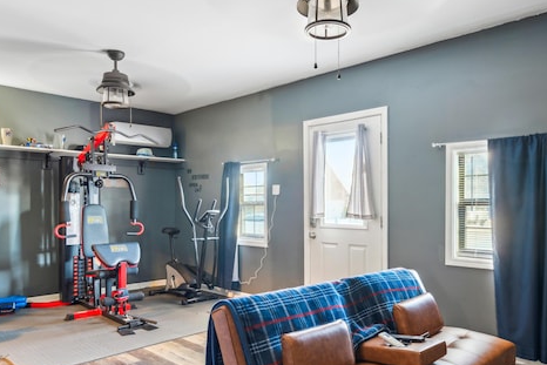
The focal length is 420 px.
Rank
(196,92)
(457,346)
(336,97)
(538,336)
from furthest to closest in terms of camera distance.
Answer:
(196,92) → (336,97) → (538,336) → (457,346)

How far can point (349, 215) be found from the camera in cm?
423

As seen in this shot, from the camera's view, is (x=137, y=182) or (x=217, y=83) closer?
(x=217, y=83)

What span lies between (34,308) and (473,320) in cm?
498

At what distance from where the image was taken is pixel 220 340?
1.89 m

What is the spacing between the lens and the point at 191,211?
21.6 ft

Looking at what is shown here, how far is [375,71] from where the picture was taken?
4182 mm

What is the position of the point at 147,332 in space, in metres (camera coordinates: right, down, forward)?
(-1.24, 1.49, 4.20)

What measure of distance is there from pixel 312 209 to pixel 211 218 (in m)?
1.84

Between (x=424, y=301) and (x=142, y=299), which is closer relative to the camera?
(x=424, y=301)

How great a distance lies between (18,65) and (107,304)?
8.71 ft

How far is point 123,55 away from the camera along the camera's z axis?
425cm

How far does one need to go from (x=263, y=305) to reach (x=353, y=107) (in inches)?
113

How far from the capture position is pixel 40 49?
4136mm

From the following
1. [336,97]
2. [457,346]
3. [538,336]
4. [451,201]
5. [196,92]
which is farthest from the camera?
[196,92]

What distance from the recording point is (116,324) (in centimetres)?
450

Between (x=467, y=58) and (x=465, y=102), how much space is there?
382mm

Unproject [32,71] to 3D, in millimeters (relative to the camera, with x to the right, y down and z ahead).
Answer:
(-2585, -1196, 4803)

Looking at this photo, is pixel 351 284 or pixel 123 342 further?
pixel 123 342

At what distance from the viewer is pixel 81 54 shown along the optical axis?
4246mm

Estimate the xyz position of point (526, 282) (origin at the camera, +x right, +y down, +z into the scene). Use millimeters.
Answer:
(1879, 740, 2956)

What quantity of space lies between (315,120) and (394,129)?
3.40 feet

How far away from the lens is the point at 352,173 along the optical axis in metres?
4.27
